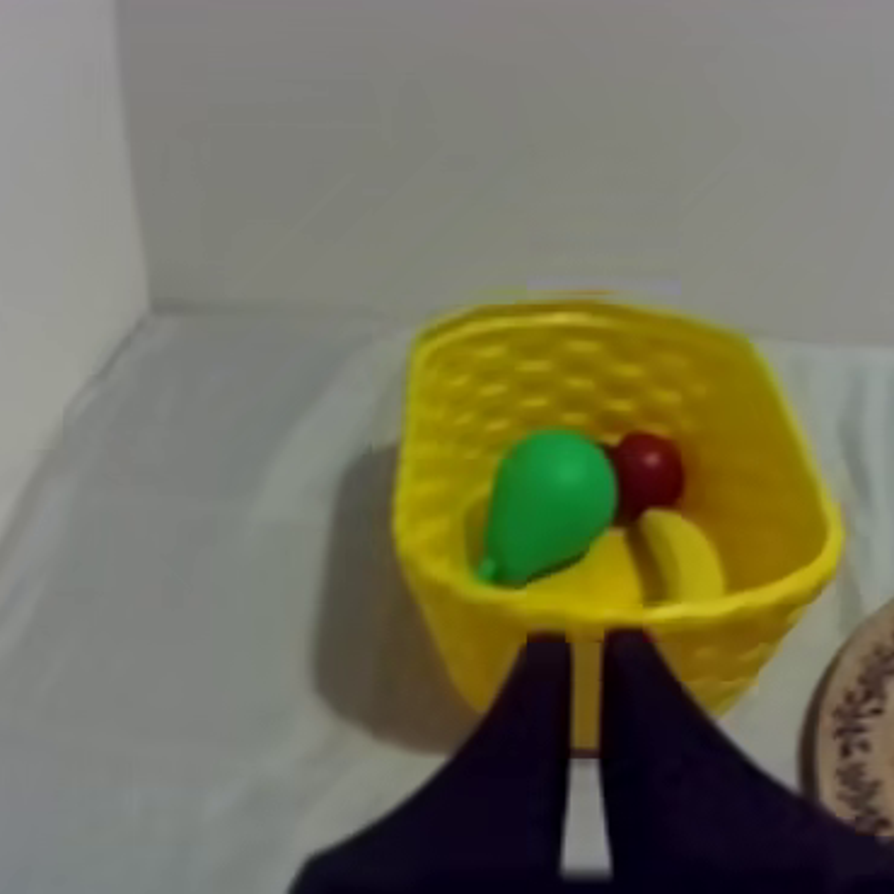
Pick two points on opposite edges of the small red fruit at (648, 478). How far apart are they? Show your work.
Actual size ≈ 4.2 cm
Edge pixels: (640, 434), (654, 505)
Apparent size = √((654 - 640)² + (505 - 434)²) = 72 px
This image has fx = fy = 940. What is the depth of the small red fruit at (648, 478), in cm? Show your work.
Depth = focal length × actual size / apparent size = 940 × 4.2 / 72 = 54.8 cm
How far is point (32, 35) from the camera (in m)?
0.513
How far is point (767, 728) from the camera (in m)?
0.443
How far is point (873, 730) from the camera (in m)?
0.432
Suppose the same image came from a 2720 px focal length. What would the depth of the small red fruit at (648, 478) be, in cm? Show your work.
Depth = focal length × actual size / apparent size = 2720 × 4.2 / 72 = 158.7 cm
